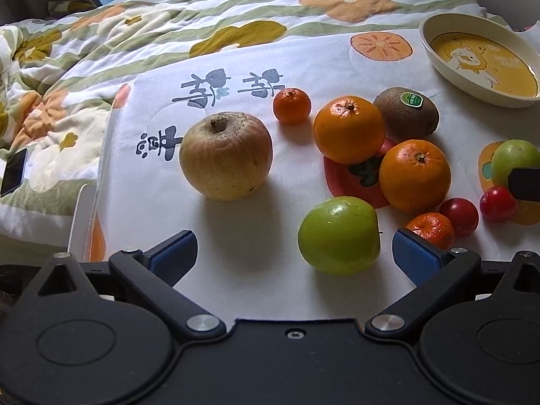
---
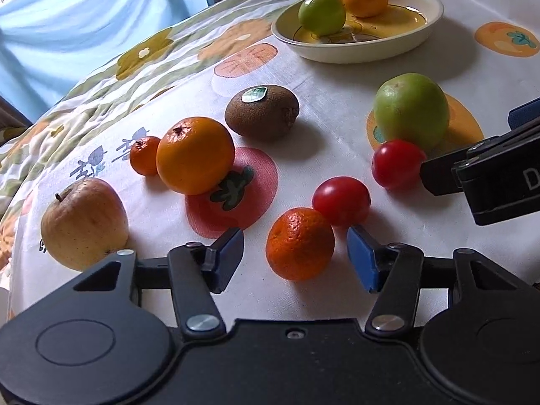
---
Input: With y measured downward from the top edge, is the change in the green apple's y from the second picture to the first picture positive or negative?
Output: positive
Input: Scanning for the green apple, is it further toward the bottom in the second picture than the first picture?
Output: no
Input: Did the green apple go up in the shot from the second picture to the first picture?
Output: no
